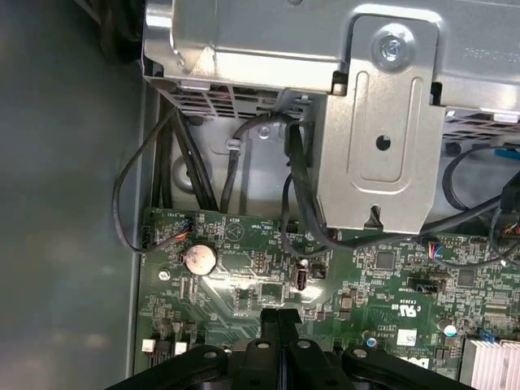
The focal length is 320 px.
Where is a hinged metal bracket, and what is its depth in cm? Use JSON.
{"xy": [378, 145], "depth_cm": 12.9}
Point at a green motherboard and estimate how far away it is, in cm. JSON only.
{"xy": [383, 296], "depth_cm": 22.0}
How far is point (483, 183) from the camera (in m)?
0.229
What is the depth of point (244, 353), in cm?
10.9
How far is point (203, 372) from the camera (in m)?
0.098
